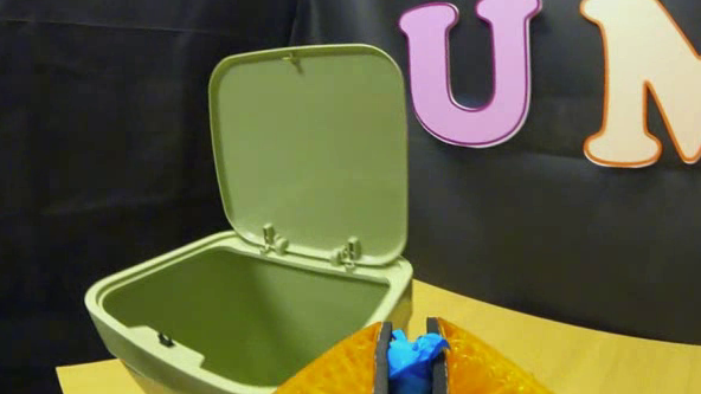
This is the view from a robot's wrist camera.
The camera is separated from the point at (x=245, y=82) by 30 cm.
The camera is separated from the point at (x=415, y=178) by 73 cm.
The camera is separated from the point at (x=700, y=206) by 37 cm.
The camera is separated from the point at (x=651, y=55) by 38 cm.
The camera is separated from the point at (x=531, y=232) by 58 cm.
